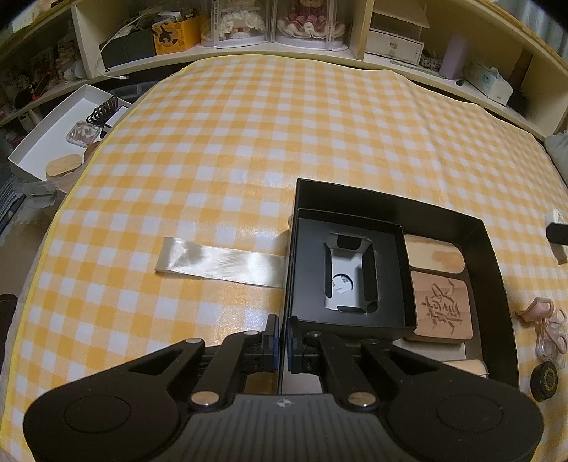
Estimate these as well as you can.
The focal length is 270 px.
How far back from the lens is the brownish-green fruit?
Not in this picture
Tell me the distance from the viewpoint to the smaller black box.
~0.213 m
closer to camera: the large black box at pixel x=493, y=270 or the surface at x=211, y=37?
The large black box at pixel x=493, y=270
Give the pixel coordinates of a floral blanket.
No floral blanket in view
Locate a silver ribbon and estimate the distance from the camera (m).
x=220, y=261, 0.238 m
